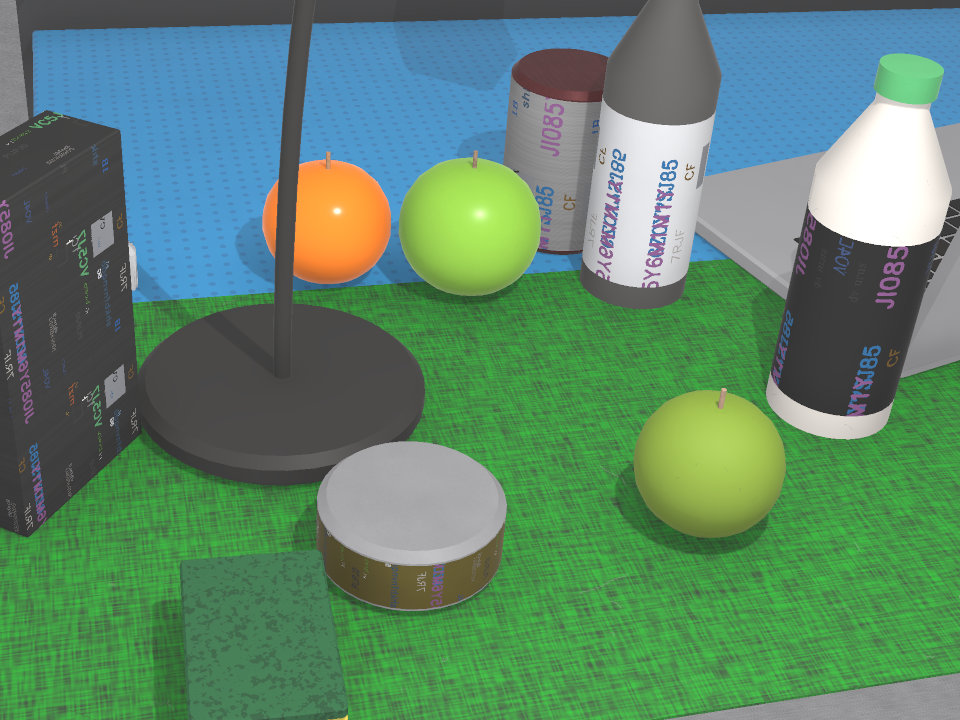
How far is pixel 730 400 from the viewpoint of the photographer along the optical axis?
67.8 centimetres

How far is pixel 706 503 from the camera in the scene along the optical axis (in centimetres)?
65.8

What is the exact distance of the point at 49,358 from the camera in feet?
2.085

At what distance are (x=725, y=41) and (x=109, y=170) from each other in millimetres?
732

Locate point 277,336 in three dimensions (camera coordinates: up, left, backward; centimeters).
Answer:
(1.2, 10.2, -73.3)

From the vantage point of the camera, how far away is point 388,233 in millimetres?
849

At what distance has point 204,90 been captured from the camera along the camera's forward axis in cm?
108.1

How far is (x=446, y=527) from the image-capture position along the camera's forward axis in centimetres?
63.4

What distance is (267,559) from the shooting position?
0.615 meters

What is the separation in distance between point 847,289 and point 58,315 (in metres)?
0.376

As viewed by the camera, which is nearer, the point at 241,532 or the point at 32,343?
the point at 32,343

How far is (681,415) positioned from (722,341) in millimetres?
181

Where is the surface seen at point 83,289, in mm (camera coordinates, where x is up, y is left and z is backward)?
(31, 175, -645)

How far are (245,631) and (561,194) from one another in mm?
398

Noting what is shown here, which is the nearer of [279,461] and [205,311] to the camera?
[279,461]

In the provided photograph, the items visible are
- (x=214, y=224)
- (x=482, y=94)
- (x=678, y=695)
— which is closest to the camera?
(x=678, y=695)

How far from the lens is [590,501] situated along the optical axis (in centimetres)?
71.1
